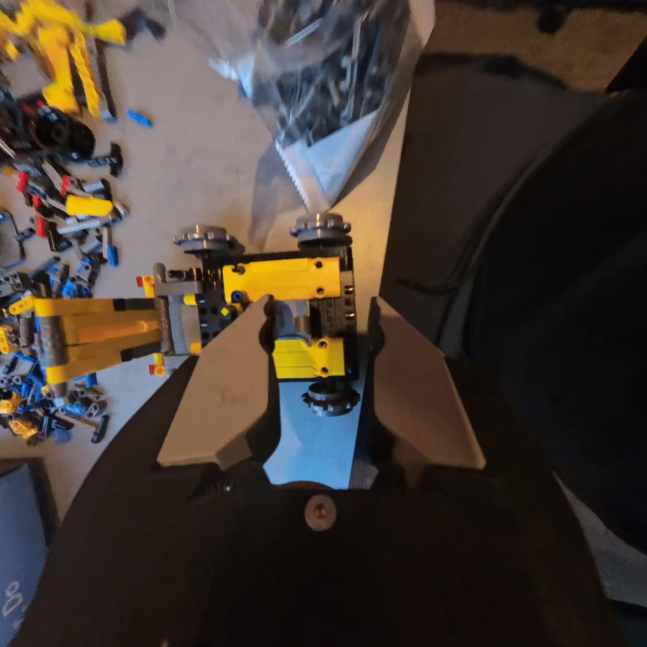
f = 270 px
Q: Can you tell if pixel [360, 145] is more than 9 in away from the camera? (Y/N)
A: N
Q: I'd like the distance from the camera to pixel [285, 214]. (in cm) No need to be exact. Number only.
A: 20
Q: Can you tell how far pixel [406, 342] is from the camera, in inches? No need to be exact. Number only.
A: 4
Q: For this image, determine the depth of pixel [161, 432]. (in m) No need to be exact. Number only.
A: 0.07
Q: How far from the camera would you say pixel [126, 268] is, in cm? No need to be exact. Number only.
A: 22
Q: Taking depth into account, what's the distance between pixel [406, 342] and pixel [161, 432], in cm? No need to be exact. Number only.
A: 8
